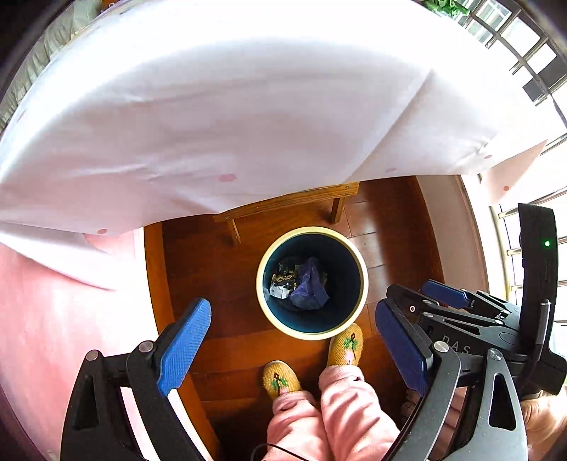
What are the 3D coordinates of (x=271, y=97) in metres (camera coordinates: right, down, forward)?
(-0.010, -0.075, 0.094)

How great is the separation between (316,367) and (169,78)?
819mm

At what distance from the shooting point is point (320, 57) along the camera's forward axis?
0.07 metres

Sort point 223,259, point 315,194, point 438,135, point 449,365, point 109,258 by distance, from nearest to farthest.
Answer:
point 449,365 → point 438,135 → point 109,258 → point 315,194 → point 223,259

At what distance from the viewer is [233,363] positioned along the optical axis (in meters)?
0.66

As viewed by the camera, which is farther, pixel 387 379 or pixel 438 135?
pixel 387 379

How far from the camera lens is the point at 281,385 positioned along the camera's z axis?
0.58 metres

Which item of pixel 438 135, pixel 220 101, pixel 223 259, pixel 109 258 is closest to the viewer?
pixel 220 101

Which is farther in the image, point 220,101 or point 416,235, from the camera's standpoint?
point 416,235

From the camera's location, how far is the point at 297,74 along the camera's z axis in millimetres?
81

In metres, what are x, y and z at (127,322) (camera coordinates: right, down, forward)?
(-0.283, 0.136, 0.283)

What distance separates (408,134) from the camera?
147mm

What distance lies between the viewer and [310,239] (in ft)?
1.78

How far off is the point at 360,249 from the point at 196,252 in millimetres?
582

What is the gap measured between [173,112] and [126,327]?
0.36 m

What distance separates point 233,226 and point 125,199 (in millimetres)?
496

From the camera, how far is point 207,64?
63mm

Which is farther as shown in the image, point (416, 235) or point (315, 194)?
point (416, 235)

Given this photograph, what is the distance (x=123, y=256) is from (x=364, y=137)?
40.1 centimetres

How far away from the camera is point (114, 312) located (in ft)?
0.84

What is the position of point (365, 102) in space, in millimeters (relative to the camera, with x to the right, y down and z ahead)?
(45, -86, 107)

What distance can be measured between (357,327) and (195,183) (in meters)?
0.66

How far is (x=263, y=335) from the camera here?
2.264 feet
